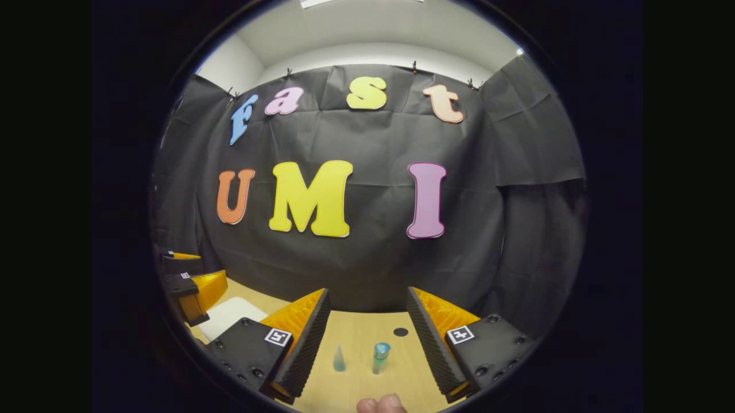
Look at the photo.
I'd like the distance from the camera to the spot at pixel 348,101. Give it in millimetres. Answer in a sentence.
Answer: From the viewpoint of this photo, the spot at pixel 348,101 is 659 millimetres away.
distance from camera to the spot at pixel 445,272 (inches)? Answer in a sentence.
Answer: Relative to the camera, the spot at pixel 445,272 sits at a depth of 28.3 inches.
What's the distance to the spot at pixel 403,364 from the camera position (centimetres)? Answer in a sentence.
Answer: Along the camera's viewing axis, the spot at pixel 403,364 is 40.4 centimetres out.
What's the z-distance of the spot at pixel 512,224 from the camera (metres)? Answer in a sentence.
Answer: Relative to the camera, the spot at pixel 512,224 sits at a depth of 0.678 metres.
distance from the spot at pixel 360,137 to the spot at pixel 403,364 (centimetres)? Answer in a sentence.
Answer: The distance separating the spot at pixel 360,137 and the spot at pixel 403,364 is roughly 91.8 centimetres.
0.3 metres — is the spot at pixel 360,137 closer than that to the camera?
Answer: no
